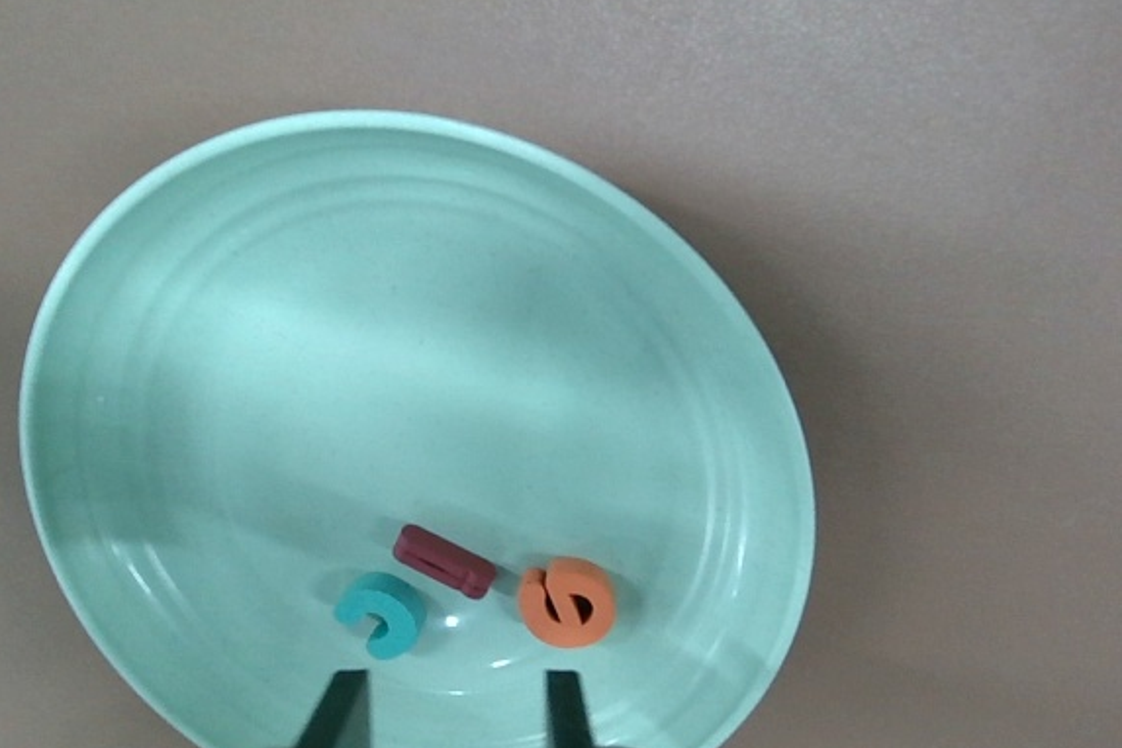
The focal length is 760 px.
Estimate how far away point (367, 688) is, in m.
0.162
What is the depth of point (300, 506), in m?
0.214
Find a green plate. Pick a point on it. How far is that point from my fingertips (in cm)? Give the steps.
Where the fingertips would meet: at (454, 712), depth ≈ 16.4 cm
Green plate: at (163, 339), depth ≈ 19.6 cm
Forward = object depth - fingertip depth = 19.6 - 16.4 = 3.2 cm
Right of the fingertips ≈ -7.7 cm
Down from the fingertips ≈ -8.5 cm
Straight-line distance = √(forward² + right² + down²) = √(3.2² + (-7.7)² + (-8.5)²) = 11.9 cm
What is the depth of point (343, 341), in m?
0.193
